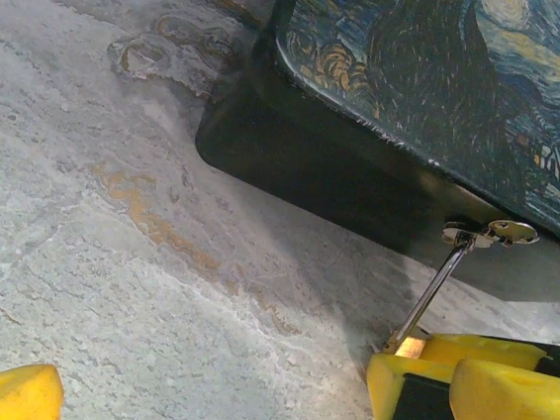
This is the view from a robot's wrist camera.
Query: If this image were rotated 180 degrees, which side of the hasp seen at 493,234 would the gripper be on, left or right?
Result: Right.
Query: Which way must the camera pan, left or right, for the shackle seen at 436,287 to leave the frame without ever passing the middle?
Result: Left.
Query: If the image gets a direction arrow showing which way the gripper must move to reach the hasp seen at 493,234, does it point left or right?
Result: Right.
